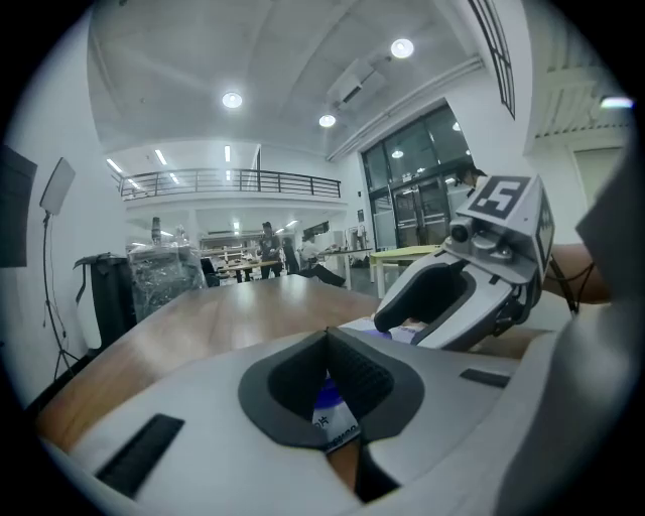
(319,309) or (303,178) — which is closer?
(319,309)

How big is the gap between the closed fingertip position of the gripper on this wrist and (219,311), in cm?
40.0

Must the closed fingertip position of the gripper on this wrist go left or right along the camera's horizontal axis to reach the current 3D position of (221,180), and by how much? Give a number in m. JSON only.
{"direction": "left", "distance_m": 3.262}

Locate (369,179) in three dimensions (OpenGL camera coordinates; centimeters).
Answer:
(172.6, 288.1, -542.2)

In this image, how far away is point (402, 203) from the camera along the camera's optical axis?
14.861ft

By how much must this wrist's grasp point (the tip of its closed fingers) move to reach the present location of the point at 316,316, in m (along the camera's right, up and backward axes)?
(-0.026, -0.097, -0.238)

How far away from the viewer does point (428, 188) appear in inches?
147.33

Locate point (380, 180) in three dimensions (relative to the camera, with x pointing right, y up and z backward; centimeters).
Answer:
(202.5, 267.1, -504.2)

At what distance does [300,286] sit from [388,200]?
5.333m

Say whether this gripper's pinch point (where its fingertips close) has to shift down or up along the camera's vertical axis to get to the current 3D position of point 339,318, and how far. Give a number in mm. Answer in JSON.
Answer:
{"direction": "down", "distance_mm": 96}

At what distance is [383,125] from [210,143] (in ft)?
20.829

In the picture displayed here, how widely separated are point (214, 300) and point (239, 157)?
23.295 feet

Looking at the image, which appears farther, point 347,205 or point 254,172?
point 347,205

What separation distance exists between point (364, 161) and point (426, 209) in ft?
10.211

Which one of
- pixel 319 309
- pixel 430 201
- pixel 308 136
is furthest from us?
pixel 308 136

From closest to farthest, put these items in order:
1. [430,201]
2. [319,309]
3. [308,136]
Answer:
[319,309], [430,201], [308,136]

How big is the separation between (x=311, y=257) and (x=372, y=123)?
15.772 feet

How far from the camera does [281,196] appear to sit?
4.810 m

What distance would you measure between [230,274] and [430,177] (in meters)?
6.666

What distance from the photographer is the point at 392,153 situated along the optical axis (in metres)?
4.419

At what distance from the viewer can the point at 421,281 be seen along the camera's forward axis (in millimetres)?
139

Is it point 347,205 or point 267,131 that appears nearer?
point 267,131

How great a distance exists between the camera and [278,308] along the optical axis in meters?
0.397

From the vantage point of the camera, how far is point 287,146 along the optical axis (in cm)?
507.7

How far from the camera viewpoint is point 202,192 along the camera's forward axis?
337.1 cm

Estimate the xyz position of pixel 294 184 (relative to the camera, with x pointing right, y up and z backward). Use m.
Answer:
(-1.099, 2.555, -5.261)

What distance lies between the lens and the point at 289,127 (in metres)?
4.492
